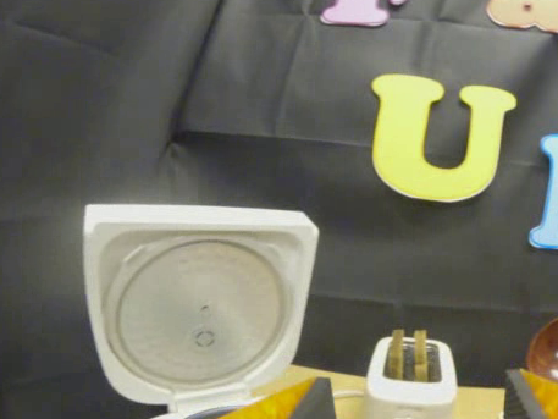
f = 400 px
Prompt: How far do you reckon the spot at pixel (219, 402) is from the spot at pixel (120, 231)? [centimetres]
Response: Around 28.6 centimetres.

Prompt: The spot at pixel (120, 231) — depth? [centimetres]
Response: It's roughly 32.7 centimetres from the lens.

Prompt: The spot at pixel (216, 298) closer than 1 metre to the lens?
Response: Yes

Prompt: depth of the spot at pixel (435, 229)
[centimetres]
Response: Roughly 86.6 centimetres from the viewpoint.

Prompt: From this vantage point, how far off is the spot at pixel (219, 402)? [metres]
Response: 0.450 metres from the camera.

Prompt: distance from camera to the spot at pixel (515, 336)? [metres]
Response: Its depth is about 0.790 metres.

